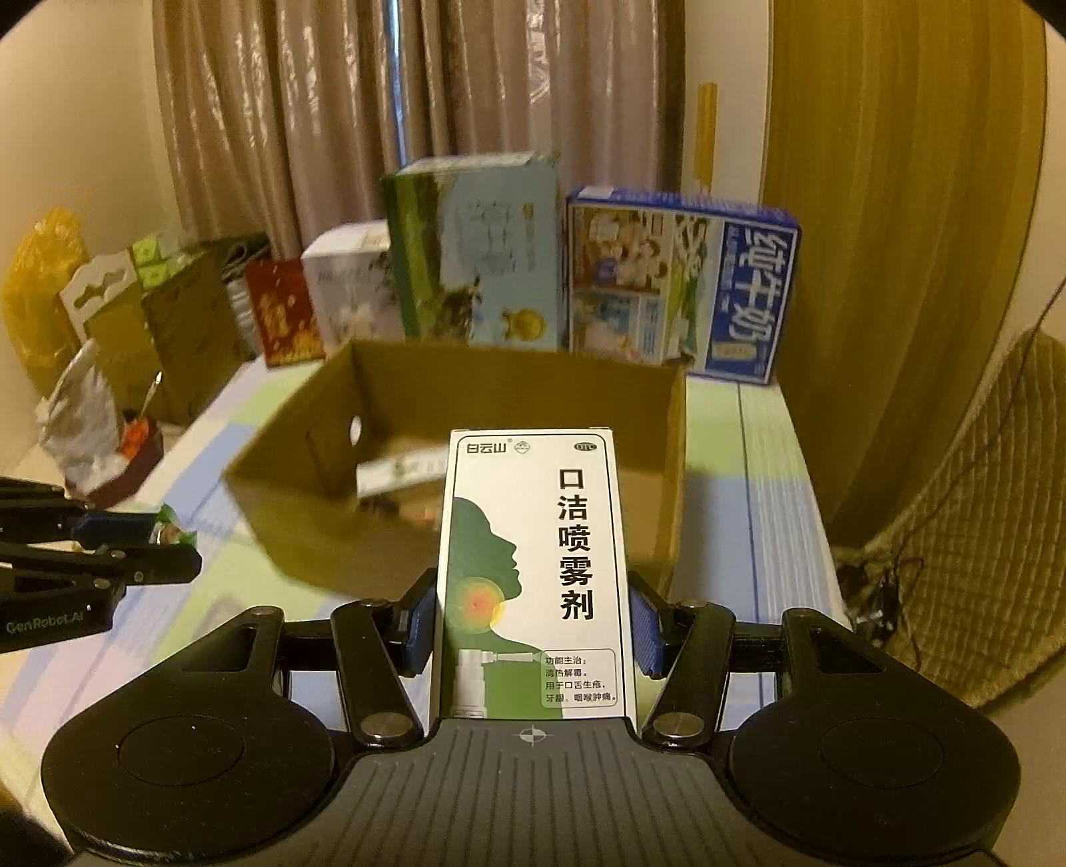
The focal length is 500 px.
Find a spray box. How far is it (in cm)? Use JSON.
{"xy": [534, 639], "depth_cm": 11.6}
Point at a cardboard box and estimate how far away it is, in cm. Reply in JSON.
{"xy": [346, 263], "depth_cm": 56.9}
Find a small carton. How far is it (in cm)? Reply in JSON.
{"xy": [472, 224], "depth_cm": 51.8}
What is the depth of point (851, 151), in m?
0.46
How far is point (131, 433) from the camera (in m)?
0.95
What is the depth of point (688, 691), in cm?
6.6
